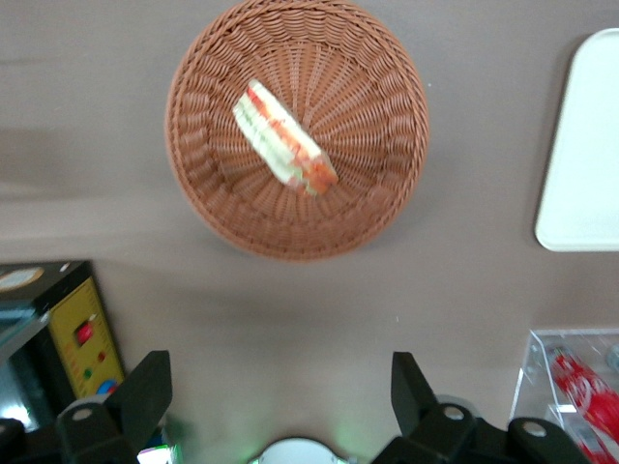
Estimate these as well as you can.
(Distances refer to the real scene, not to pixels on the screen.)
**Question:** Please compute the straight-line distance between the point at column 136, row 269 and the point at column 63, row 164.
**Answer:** 0.168 meters

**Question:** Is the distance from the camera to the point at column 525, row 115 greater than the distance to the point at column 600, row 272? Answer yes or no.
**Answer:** no

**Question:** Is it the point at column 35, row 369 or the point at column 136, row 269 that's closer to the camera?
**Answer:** the point at column 35, row 369

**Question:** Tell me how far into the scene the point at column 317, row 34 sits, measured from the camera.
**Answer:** 0.407 meters

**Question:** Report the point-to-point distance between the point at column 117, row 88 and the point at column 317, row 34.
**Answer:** 0.251 meters

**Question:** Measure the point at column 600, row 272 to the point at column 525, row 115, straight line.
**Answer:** 0.257 meters

